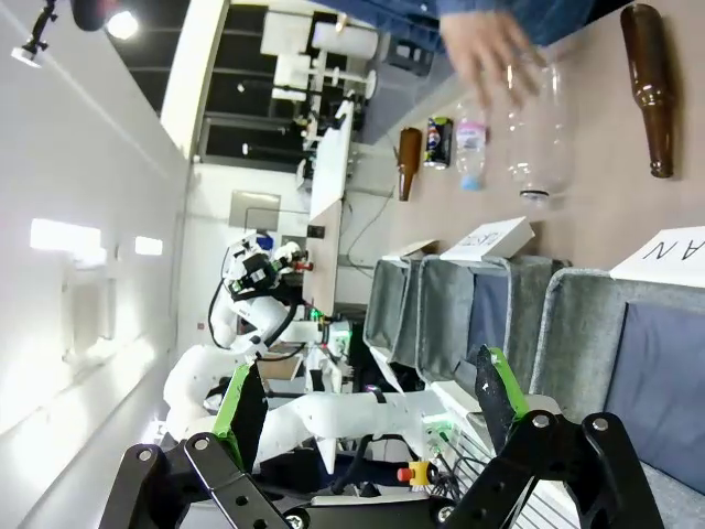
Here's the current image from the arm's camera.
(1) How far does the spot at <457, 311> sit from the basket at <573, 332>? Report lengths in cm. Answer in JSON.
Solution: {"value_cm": 30.7}
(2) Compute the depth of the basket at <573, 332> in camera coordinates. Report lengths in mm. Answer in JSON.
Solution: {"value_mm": 385}
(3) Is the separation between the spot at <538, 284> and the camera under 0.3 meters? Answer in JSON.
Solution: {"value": false}
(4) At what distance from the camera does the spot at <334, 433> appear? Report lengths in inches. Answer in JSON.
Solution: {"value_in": 34.1}
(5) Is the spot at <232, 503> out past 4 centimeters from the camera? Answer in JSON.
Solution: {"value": true}
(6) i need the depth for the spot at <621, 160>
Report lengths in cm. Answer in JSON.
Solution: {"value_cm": 37.9}
